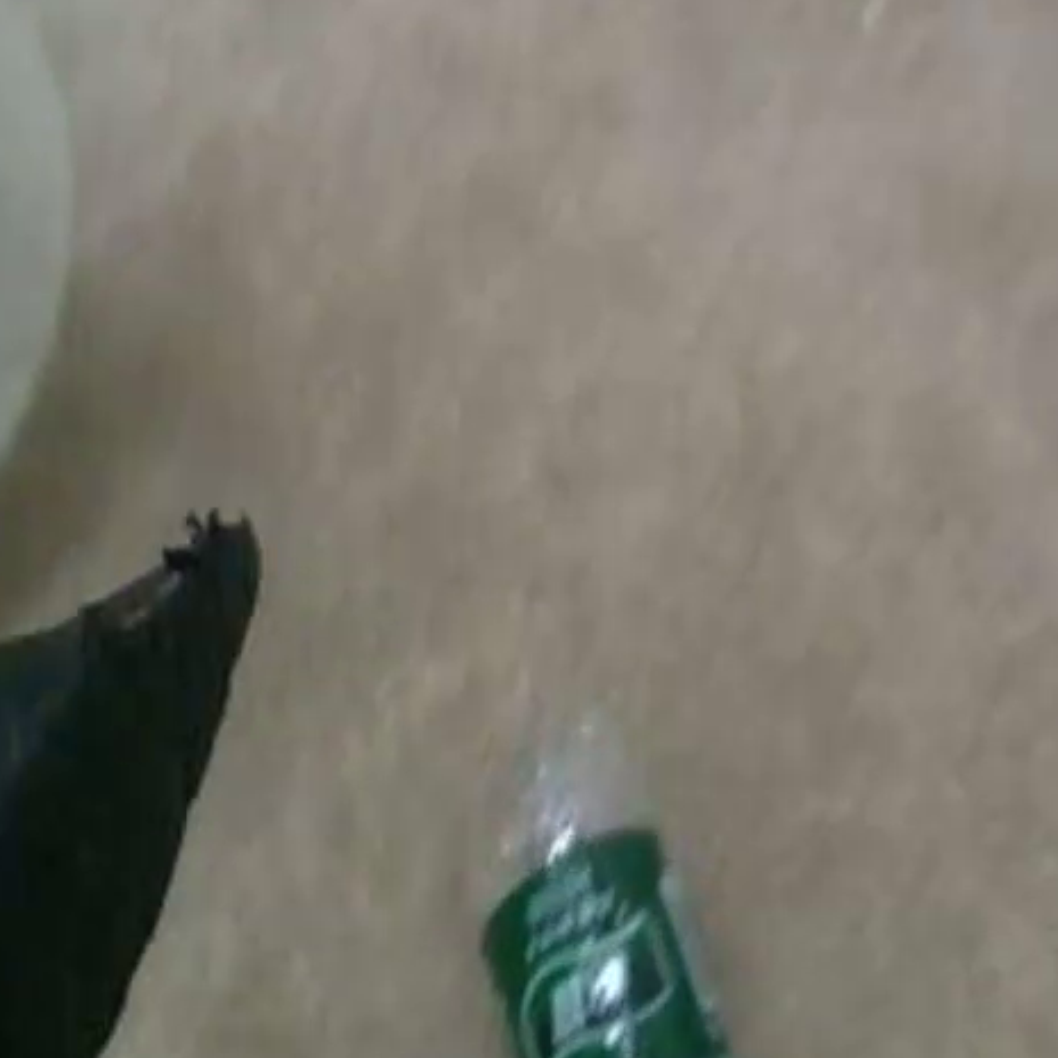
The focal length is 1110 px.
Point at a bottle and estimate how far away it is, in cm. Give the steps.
Location: (606, 1004)
Endpoints: (510, 1038), (709, 988)
Size in the image = √((709 - 510)² + (1038 - 988)²) = 205 px
True size ≈ 5.5 cm
Depth = focal length · true size / size in the image = 1110 · 5.5 / 205 = 29.8 cm
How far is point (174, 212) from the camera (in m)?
0.51
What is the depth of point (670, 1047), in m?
0.29
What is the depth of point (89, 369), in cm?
46.6
